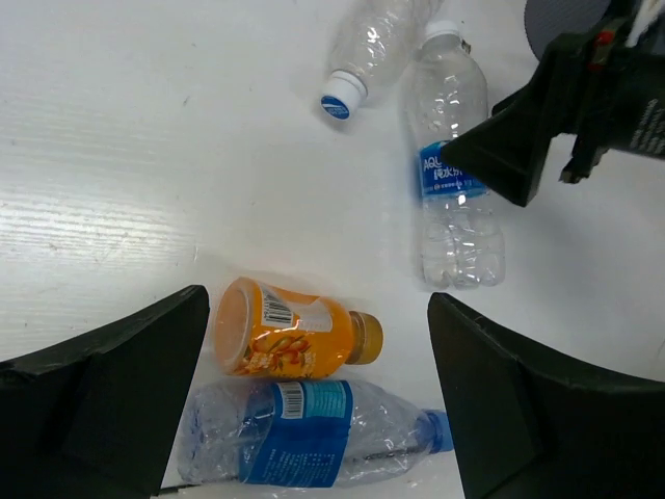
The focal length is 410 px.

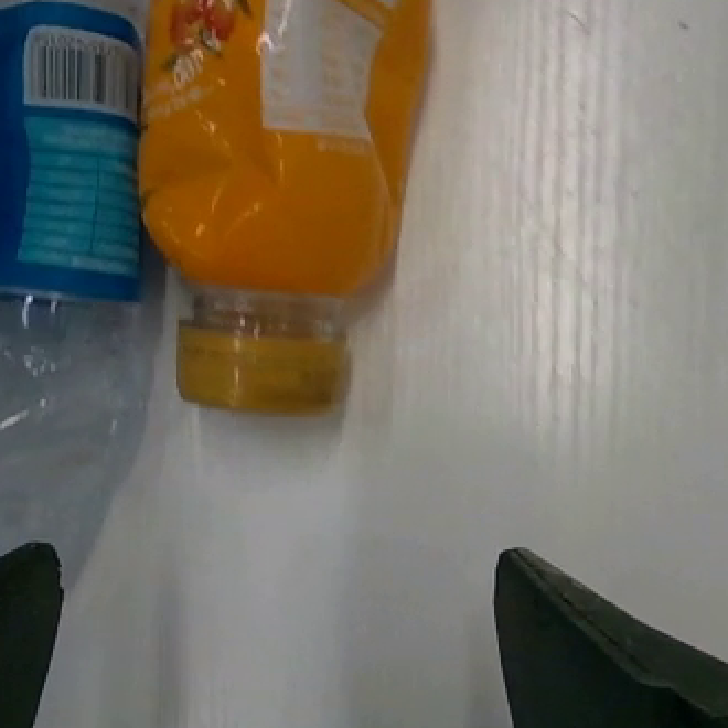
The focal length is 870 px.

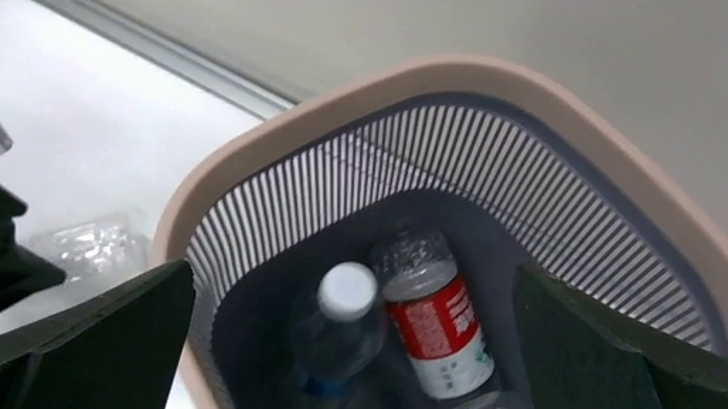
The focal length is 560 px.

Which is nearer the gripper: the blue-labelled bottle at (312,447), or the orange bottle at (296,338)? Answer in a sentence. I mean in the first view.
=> The orange bottle — that one's closer.
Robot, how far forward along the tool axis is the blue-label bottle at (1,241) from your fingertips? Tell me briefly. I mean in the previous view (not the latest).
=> 82 mm more.
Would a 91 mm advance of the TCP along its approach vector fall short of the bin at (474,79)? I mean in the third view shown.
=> yes
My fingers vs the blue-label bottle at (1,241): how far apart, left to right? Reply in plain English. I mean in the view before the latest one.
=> 65 mm to the left to line up with the blue-label bottle at (1,241).
